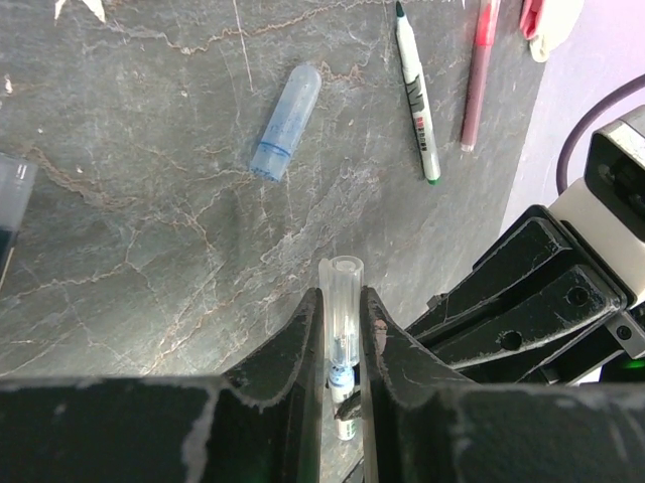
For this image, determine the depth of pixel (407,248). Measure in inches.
Approximately 12.6 in
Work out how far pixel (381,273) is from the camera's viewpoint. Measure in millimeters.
Approximately 292 mm
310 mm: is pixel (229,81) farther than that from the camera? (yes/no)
No
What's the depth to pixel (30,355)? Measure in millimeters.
Approximately 114 mm
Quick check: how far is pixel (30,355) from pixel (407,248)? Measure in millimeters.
Approximately 249 mm
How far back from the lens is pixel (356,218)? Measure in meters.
Approximately 0.238 m
